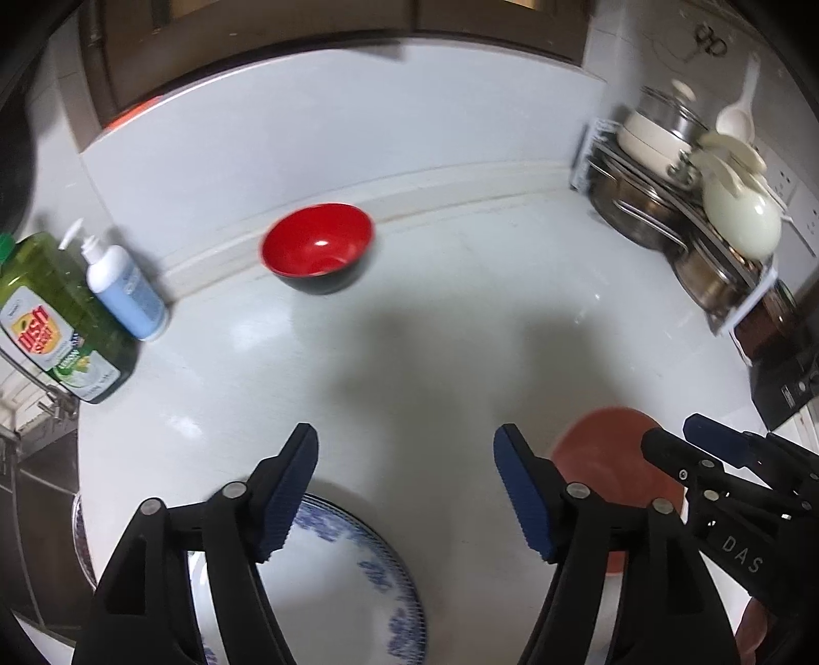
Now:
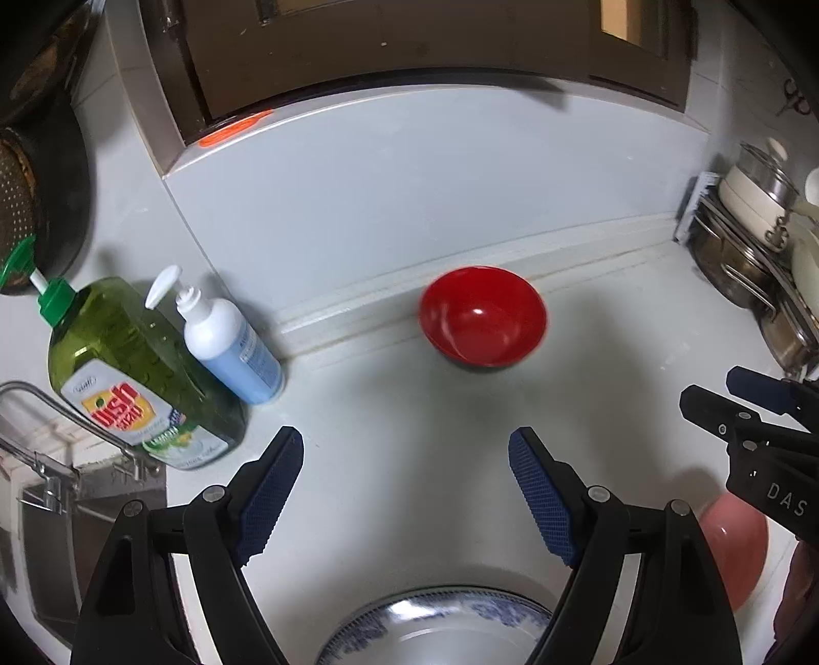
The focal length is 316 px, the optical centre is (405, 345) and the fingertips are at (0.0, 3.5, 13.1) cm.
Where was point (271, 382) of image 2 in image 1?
[152, 316]
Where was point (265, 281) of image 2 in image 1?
[152, 231]
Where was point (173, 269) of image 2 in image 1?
[80, 220]
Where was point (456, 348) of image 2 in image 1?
[301, 276]
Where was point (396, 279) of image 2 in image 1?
[256, 223]
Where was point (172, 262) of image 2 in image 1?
[81, 216]
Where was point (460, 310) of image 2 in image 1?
[303, 244]
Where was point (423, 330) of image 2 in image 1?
[269, 264]
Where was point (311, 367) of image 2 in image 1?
[192, 306]
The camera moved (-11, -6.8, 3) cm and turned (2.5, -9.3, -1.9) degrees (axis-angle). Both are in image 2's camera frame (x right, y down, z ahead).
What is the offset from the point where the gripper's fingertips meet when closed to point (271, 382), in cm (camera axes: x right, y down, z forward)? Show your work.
Match in image 1: (152, 316)
Lens distortion: too large to triangulate
Depth by eye ≈ 30.1 cm
Right of the camera ≈ -13.8 cm
Down from the camera ≈ 3.8 cm
Offset = (right, down, depth) − fingertips = (-13.8, 3.8, 30.1) − (0.0, 3.5, 13.1) = (-13.8, 0.3, 17.0) cm
Between the fingers? no
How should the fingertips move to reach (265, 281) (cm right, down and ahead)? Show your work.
Match in image 1: (152, 231)
Lens distortion: too large to triangulate
Depth by eye ≈ 28.3 cm
Right of the camera ≈ -13.7 cm
Down from the camera ≈ -6.3 cm
Offset = (right, down, depth) − fingertips = (-13.7, -6.3, 28.3) − (0.0, 3.5, 13.1) = (-13.7, -9.8, 15.2) cm
Between the fingers? no
